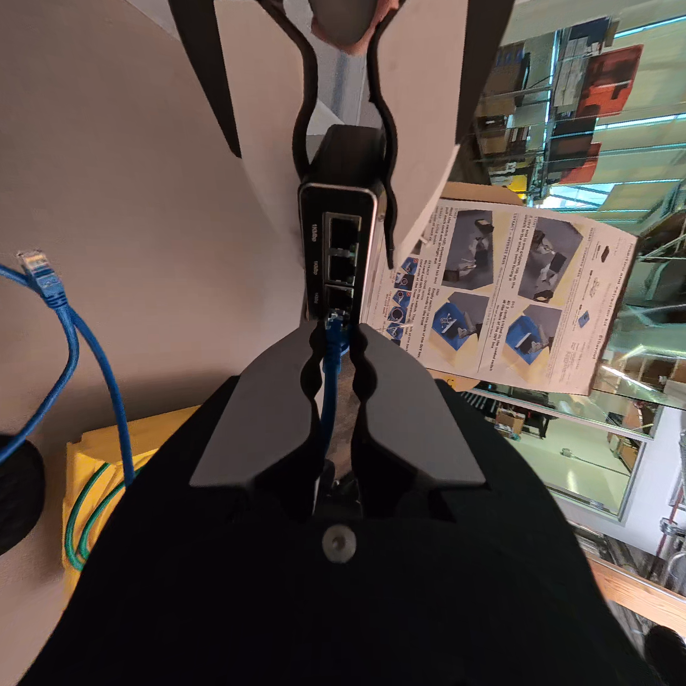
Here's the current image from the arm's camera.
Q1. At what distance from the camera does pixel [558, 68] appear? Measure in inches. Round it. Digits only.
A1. 98

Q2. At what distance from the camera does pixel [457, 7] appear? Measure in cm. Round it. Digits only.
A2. 8

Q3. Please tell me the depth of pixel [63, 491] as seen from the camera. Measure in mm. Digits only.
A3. 317

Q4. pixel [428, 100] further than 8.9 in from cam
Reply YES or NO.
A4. NO

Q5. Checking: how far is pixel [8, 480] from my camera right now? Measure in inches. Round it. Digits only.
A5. 10

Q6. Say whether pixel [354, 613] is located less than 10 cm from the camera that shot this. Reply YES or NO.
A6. YES

